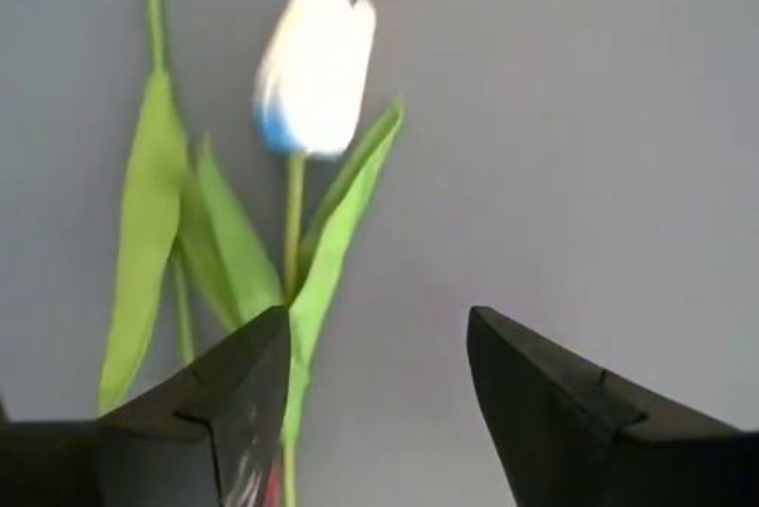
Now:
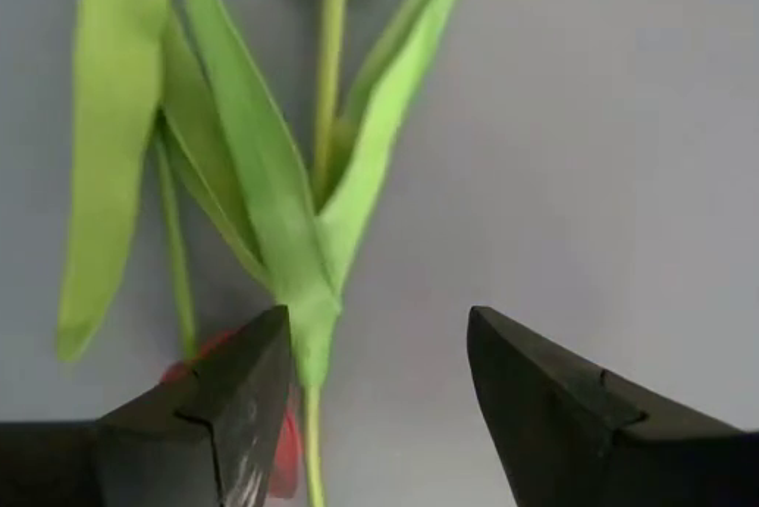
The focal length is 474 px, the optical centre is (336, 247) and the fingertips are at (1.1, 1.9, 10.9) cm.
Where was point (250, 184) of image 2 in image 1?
[240, 294]
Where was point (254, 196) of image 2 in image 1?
[243, 302]
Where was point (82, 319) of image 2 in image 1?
[118, 381]
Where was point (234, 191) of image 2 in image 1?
[228, 296]
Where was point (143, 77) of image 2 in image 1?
[167, 218]
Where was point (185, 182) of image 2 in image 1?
[196, 288]
